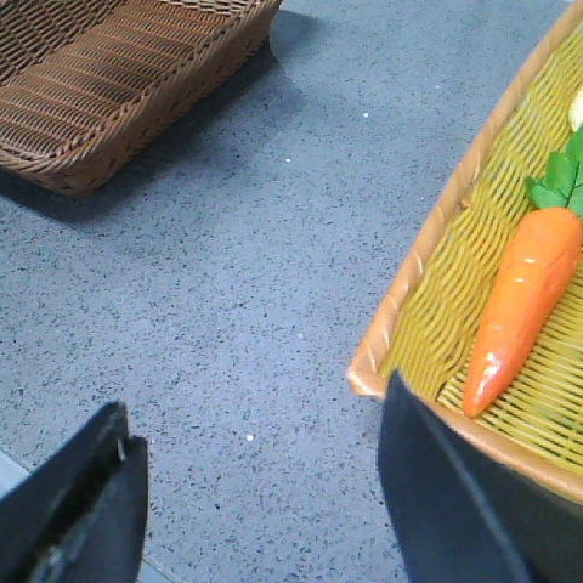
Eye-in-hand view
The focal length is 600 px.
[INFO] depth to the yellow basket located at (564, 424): 30 centimetres.
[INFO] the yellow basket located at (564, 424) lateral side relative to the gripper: Right.
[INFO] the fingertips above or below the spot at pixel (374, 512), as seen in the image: Above.
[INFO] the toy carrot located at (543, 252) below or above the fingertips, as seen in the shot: Above.
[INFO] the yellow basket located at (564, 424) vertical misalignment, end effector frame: 11 centimetres down.
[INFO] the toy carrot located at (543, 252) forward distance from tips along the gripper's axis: 22 centimetres.
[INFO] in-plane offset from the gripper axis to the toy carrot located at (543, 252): 16 centimetres to the right and 3 centimetres down.
